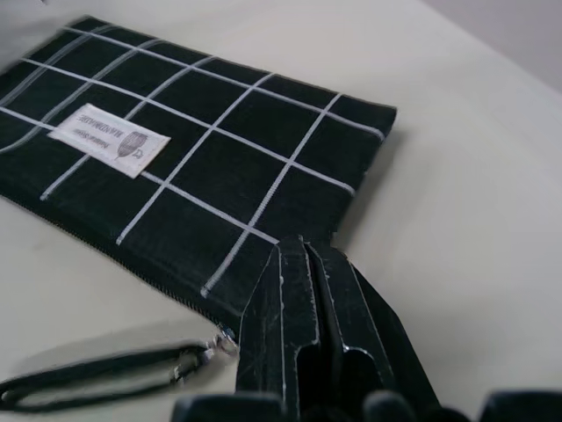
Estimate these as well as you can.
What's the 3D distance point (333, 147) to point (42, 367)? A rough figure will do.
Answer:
Estimated: 14 cm.
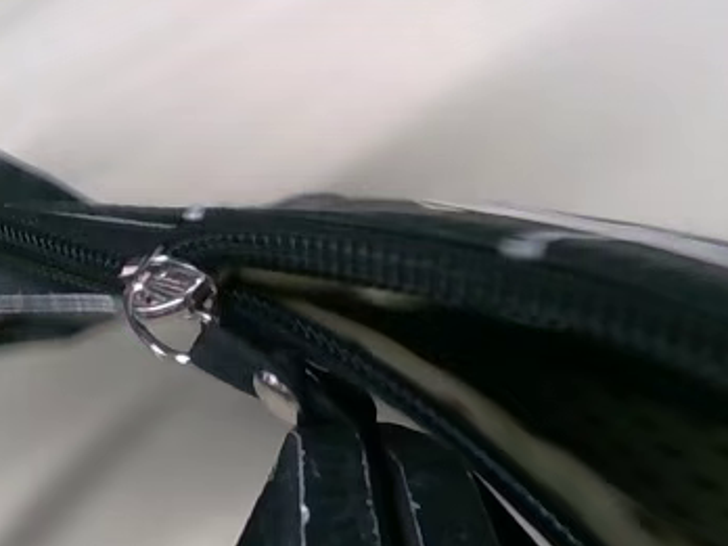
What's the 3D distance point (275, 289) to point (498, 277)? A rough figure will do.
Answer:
Estimated: 3 cm.
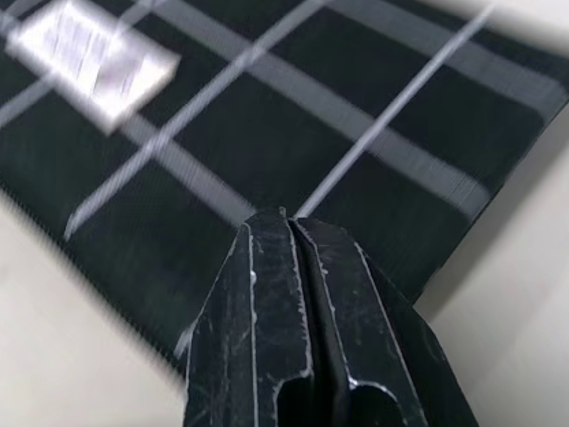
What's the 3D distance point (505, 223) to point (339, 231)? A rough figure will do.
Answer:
Estimated: 7 cm.
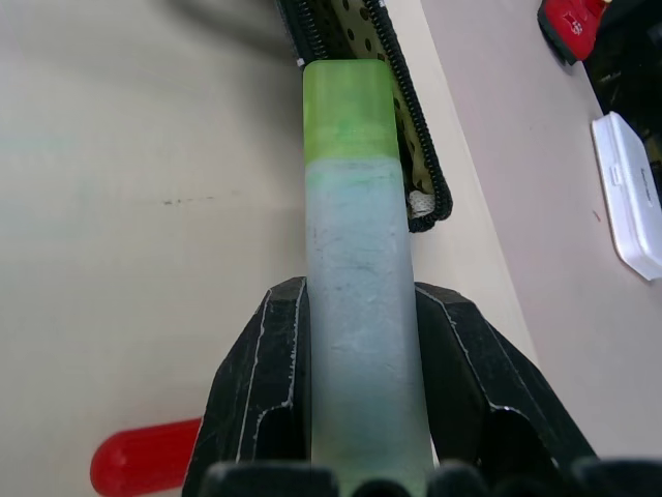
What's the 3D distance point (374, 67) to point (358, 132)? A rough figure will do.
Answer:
Estimated: 2 cm.
